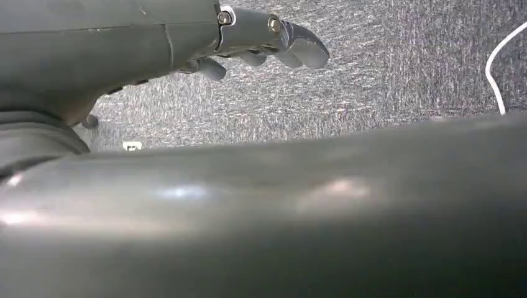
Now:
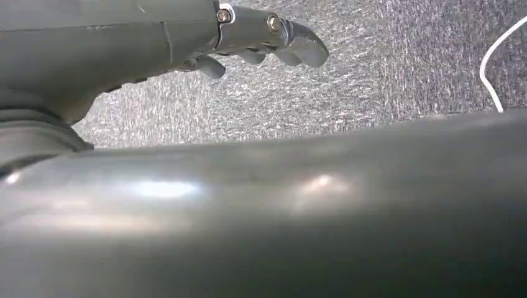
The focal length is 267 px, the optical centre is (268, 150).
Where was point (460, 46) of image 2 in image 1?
[469, 41]
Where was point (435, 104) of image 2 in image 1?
[438, 99]
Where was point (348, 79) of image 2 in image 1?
[353, 68]
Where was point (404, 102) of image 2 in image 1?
[406, 94]
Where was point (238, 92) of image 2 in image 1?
[242, 74]
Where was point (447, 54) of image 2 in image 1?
[454, 48]
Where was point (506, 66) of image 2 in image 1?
[513, 64]
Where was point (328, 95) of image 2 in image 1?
[331, 82]
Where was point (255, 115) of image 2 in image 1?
[257, 98]
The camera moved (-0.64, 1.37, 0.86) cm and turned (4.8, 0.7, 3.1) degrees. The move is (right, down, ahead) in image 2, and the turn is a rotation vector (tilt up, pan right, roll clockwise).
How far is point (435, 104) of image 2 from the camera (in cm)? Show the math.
Same point in image 1: (438, 99)
Lens distortion: small
Without the rotation = (438, 99) rotated by (-4.8, -0.7, -3.1) degrees = (429, 113)
Shift in y = 113 - 104 = 9 px, too small to triangulate
Depth ≈ 43.7 cm
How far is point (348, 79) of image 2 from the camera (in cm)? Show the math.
Same point in image 1: (353, 68)
Lens distortion: small
Without the rotation = (353, 68) rotated by (-4.8, -0.7, -3.1) degrees = (344, 88)
Shift in y = 88 - 79 = 9 px, too small to triangulate
Depth ≈ 49.4 cm
